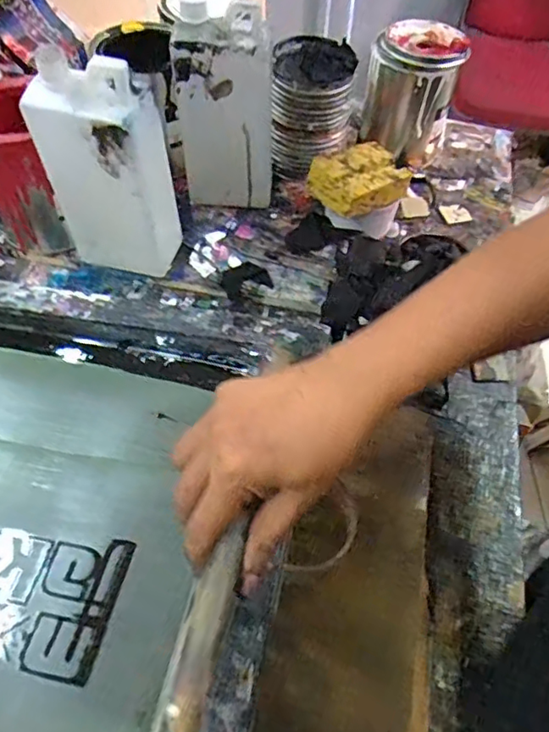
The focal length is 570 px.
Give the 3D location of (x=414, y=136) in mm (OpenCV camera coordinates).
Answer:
(182, -297, 704)

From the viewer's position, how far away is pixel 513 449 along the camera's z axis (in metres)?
0.52

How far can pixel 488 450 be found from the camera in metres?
0.52

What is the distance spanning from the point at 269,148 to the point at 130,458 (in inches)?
15.88

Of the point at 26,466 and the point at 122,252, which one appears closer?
the point at 26,466

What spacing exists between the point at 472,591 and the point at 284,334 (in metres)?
0.26

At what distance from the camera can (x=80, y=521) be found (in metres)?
0.45

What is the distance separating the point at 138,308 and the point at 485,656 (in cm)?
39.6

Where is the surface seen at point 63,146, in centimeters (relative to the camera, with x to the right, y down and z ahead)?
(-18.0, -18.8, 48.2)

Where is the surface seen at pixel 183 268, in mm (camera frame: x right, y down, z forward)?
(-97, -105, 613)

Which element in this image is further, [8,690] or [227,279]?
[227,279]

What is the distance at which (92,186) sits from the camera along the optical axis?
518mm

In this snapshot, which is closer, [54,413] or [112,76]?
[112,76]

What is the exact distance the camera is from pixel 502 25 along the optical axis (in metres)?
1.98

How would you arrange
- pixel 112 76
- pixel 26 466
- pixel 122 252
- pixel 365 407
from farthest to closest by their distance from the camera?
pixel 122 252 → pixel 26 466 → pixel 112 76 → pixel 365 407

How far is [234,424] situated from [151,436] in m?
0.16

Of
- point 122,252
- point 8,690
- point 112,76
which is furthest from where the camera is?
point 122,252

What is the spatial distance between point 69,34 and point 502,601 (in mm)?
712

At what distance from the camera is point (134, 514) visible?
1.472ft

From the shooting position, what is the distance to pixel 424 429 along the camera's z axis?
1.731 ft

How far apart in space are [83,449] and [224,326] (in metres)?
0.15

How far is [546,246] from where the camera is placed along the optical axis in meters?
0.37

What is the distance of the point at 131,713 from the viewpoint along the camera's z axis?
37.8cm
